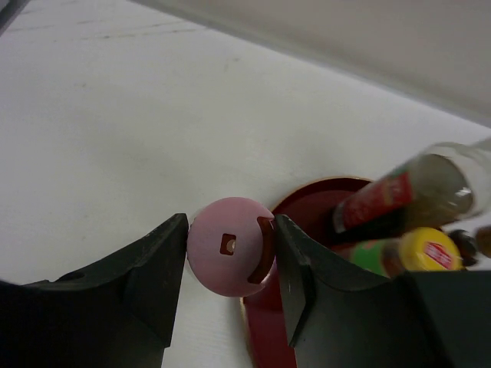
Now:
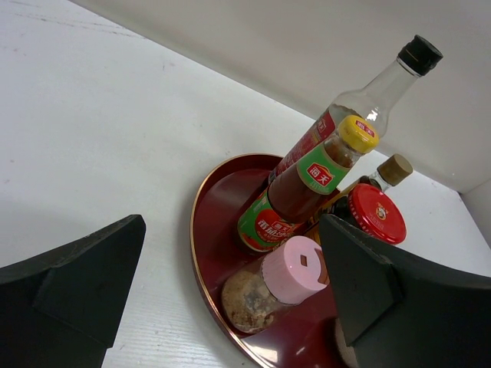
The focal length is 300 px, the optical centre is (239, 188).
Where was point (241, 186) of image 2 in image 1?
[304, 217]
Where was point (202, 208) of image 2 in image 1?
hidden
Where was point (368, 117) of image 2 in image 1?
[463, 194]
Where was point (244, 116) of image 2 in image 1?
[318, 115]
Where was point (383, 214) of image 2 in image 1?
hidden
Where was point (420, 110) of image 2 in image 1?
out of view
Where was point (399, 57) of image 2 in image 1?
out of view
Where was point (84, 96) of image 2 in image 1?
[144, 128]
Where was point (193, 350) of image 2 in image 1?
out of view
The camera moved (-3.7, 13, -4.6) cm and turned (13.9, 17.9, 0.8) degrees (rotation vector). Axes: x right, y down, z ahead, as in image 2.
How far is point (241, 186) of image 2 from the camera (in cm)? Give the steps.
Match in image 1: (304, 217)
Lens distortion: small
Without the rotation = (304, 217) rotated by (-13.9, -17.9, -0.8) degrees = (211, 293)
Shift in y = 293 - 186 = 107 px
Pixels from centre = 293 - 188 = 105 px
Depth = (focal length · move down - pixels from centre · move ahead) / shift = (300 · 13 - 105 · (-4.6)) / 107 = (3900 - (-483)) / 107 = 4383 / 107 = 41.0 cm
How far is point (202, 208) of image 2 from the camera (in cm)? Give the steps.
Match in image 1: hidden, so can't triangulate
Depth by eye ≈ 35.8 cm
